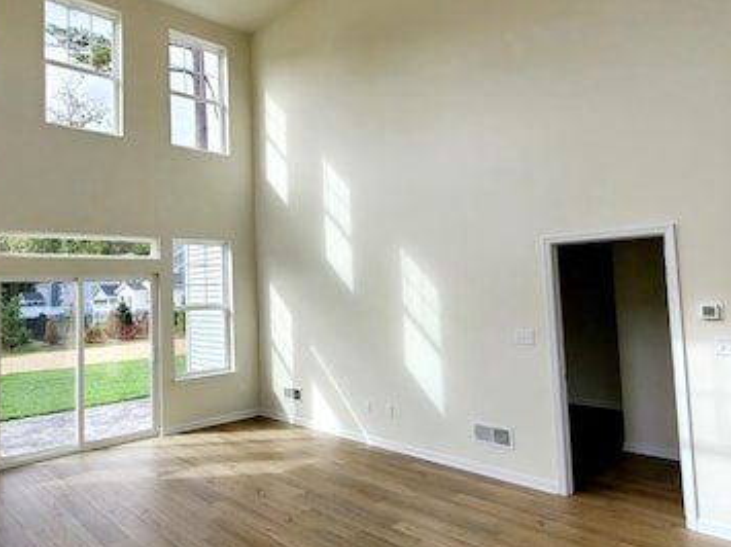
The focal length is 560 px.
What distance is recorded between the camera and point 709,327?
12.7ft

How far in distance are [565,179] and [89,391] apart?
4.93 m

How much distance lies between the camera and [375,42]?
225 inches

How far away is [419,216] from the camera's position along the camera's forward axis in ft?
17.4

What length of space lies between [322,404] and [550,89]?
3.94 m

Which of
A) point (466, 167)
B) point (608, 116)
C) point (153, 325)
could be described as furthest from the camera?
point (153, 325)

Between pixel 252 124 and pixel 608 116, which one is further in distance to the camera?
pixel 252 124

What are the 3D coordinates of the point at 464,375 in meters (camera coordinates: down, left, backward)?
(0.88, -0.83, -5.00)

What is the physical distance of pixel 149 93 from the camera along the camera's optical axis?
6079mm

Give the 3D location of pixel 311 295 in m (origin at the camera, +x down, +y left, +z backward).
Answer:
(0.24, 0.64, -6.37)

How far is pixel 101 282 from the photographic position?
5.70 m

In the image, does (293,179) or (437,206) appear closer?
(437,206)

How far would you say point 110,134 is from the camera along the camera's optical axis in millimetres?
5709

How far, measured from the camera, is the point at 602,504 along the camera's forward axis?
4.28 meters

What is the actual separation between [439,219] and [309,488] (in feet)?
8.48

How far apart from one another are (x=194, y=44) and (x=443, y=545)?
20.1ft

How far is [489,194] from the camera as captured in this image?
4.84 metres

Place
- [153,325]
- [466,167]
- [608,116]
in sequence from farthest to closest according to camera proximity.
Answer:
1. [153,325]
2. [466,167]
3. [608,116]

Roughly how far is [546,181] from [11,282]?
4896 millimetres

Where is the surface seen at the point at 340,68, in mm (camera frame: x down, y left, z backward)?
(-2255, 296, -6055)

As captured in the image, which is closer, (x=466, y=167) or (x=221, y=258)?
(x=466, y=167)

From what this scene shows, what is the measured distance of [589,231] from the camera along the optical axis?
14.1ft

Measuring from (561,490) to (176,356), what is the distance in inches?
164
